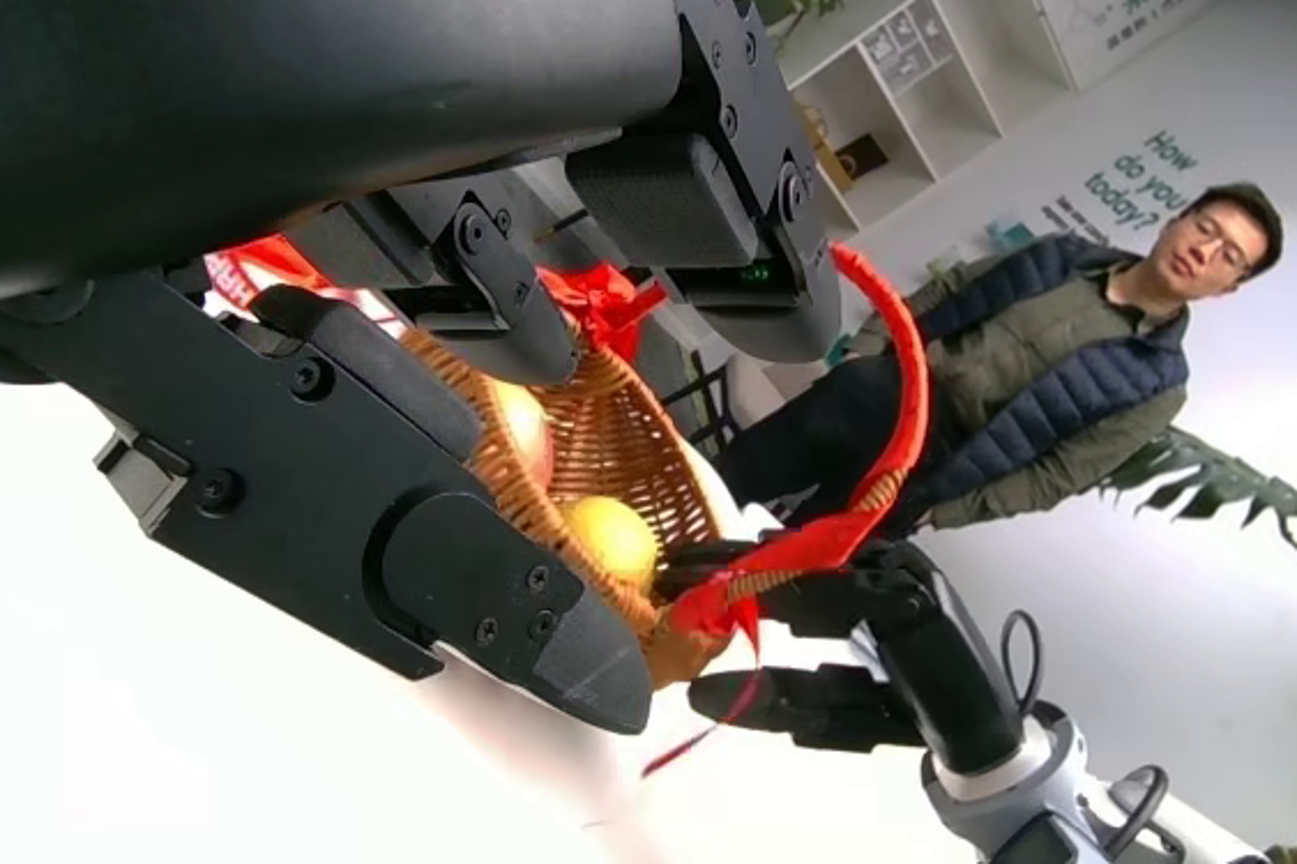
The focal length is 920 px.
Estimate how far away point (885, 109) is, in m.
4.157
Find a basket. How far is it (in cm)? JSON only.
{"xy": [616, 445], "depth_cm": 47.4}
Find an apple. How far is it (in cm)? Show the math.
Position in the image: (604, 526)
Edges: (580, 501), (654, 574)
Apparent size = √((654 - 580)² + (574 - 501)²) = 104 px
Actual size ≈ 4.5 cm
Distance = focal length × actual size / apparent size = 920 × 4.5 / 104 = 39.8 cm
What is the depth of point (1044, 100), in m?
4.001
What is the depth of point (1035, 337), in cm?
201.7
